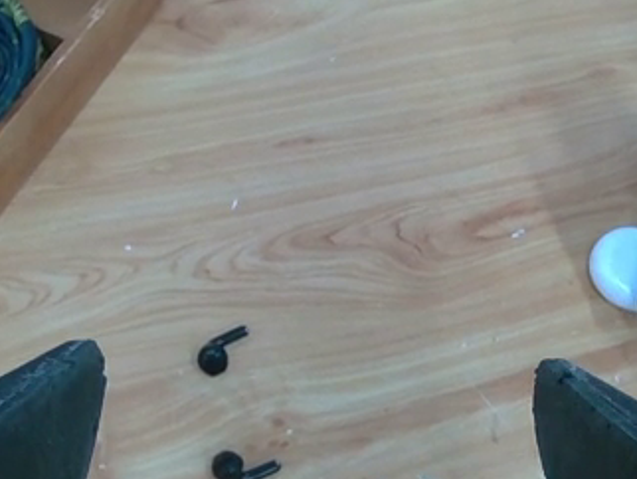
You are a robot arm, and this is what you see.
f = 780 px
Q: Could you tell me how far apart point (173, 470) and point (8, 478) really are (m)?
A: ~0.276 m
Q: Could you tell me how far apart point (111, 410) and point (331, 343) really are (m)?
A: ~0.117 m
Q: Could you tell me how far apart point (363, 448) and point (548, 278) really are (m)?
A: ~0.148 m
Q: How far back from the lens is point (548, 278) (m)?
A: ~0.439 m
